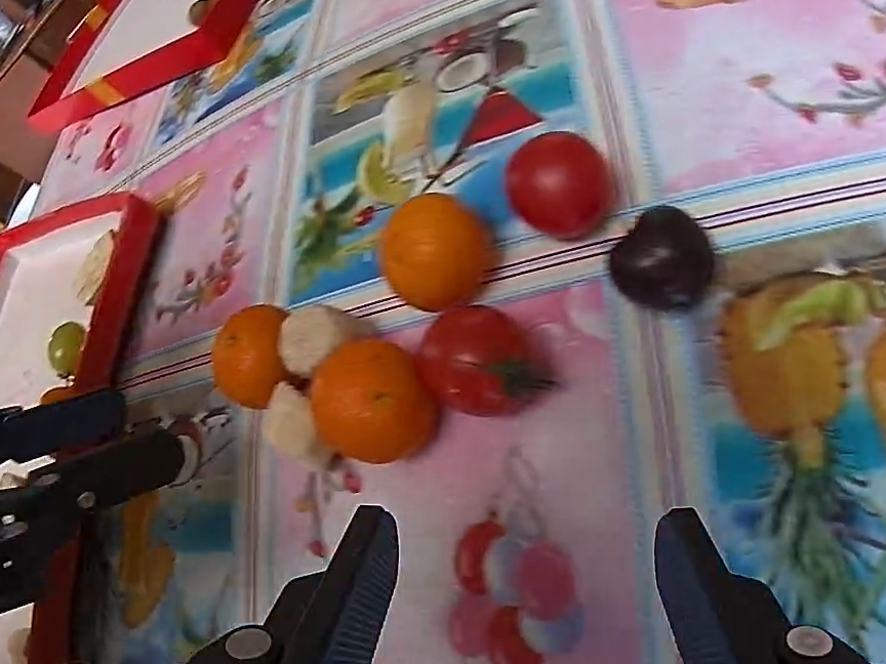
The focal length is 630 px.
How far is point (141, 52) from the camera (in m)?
0.40
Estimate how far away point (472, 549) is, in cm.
17.2
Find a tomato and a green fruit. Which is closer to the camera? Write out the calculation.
Tomato: pixel (478, 363), depth ≈ 16.2 cm
Green fruit: pixel (68, 340), depth ≈ 26.1 cm
Compare the depths: 16.2 < 26.1
Closer to the camera: tomato
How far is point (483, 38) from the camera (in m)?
0.25
